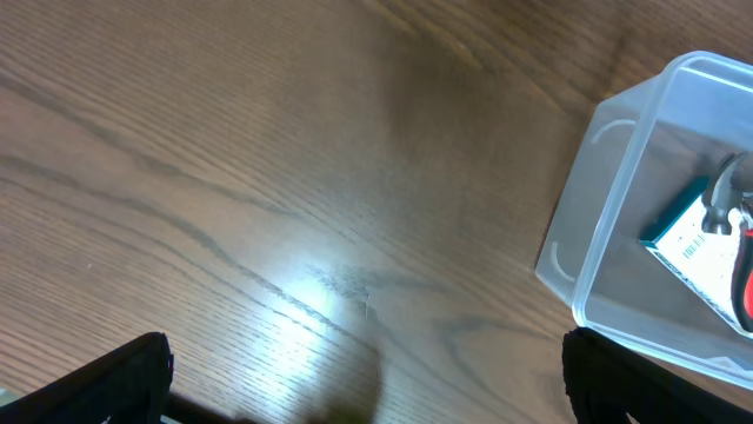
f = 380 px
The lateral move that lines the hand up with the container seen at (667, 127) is 10 inches right.
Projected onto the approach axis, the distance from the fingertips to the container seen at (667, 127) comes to 10 inches.
